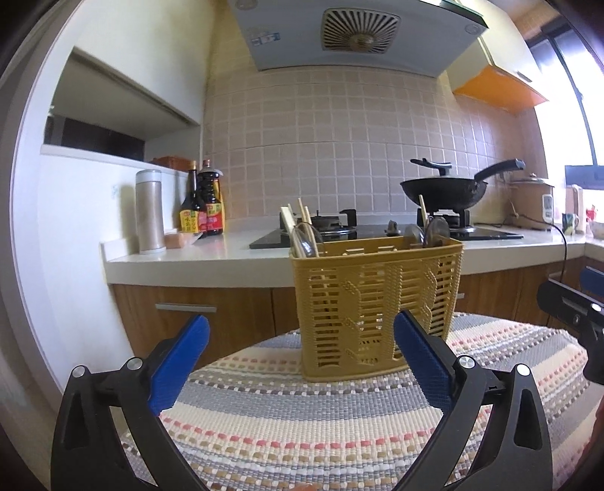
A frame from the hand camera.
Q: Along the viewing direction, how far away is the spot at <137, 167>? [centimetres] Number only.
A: 50.0
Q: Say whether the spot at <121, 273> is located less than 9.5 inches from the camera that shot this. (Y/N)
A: N
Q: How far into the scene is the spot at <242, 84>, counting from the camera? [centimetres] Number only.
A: 84.6
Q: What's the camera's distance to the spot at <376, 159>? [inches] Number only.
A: 35.1
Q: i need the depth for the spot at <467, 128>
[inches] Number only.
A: 32.6
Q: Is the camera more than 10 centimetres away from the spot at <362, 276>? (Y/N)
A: Y
